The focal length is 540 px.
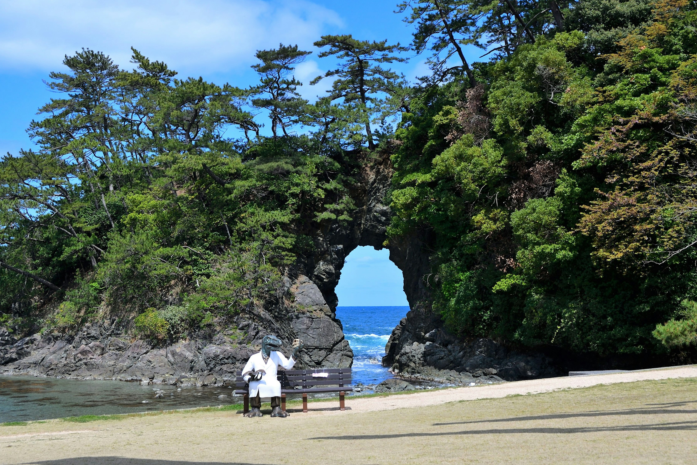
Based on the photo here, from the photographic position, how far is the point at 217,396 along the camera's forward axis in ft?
61.0

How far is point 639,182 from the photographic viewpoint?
1690cm

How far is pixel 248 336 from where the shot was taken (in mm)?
27155

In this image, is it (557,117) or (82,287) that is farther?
(82,287)

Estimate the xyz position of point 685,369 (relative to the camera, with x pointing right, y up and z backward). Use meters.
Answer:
(8.06, -3.28, -12.50)

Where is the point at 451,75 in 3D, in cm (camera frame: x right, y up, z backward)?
(562, 859, -2932)

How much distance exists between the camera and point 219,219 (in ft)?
108

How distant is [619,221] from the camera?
16548mm

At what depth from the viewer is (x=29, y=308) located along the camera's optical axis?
3648cm

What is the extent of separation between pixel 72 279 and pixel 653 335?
36.1 metres

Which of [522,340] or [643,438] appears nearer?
[643,438]

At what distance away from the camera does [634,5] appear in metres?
20.8

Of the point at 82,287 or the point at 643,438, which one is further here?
the point at 82,287

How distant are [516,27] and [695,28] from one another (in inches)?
442

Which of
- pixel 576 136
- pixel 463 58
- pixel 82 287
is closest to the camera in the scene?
pixel 576 136

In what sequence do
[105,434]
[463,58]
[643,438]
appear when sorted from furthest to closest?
[463,58], [105,434], [643,438]

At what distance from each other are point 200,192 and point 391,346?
1555 cm

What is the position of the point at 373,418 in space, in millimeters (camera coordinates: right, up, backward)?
(471, -3448, -9865)

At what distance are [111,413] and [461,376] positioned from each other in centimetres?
1322

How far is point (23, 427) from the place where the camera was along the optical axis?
10.8 metres

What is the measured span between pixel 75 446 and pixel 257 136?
2961 cm

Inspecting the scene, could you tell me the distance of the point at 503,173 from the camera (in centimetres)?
2246

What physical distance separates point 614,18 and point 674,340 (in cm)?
1383
